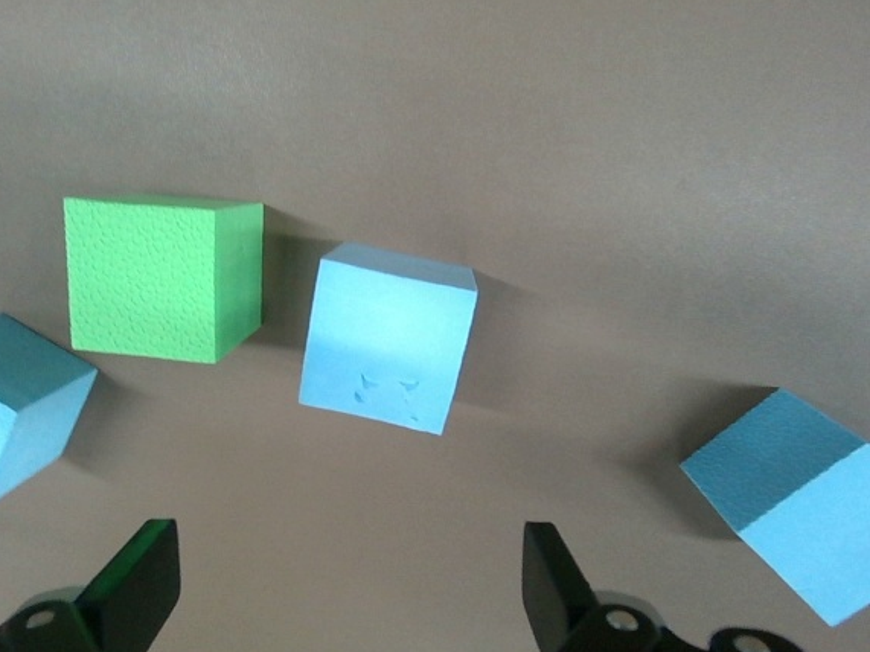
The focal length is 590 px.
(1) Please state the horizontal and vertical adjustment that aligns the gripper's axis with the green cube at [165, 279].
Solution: left 7.5 cm, up 7.7 cm
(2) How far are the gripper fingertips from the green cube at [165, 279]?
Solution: 12.8 cm
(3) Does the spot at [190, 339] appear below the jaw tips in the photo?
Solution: no
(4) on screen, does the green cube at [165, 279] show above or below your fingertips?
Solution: above
